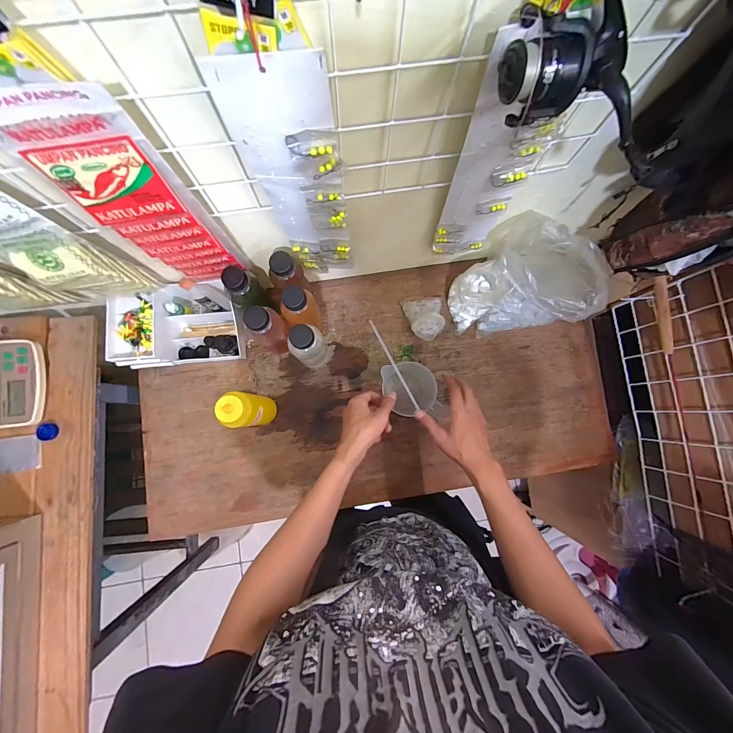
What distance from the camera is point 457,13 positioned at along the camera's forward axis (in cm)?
27.3

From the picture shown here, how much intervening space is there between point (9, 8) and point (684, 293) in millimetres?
905

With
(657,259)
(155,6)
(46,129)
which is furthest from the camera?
(657,259)

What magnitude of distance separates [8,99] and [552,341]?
2.884 ft

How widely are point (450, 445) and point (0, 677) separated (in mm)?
785

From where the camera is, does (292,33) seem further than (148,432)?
No

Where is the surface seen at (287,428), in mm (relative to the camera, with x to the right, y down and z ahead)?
(-168, 132, 705)

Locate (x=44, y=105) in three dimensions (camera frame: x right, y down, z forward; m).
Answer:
(-0.264, -0.213, 0.270)

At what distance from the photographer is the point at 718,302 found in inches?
21.16

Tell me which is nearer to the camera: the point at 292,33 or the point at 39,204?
the point at 292,33

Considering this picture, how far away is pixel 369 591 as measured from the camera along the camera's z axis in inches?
12.27

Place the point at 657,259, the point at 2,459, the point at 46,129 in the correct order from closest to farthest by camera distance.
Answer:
the point at 46,129 → the point at 657,259 → the point at 2,459

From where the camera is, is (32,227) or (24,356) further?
(24,356)

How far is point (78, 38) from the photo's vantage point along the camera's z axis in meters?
0.251

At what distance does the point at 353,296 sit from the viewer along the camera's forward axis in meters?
0.749

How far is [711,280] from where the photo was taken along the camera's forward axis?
1.792ft

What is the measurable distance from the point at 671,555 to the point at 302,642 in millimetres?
775

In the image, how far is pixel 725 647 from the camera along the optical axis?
46.4 cm

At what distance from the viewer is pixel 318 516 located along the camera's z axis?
17.55 inches

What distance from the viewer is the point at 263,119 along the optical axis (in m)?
0.307

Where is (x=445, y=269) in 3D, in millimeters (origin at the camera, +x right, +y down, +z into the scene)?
(184, -226, 767)

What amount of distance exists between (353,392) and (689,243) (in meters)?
0.583

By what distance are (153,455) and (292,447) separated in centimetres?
29.0
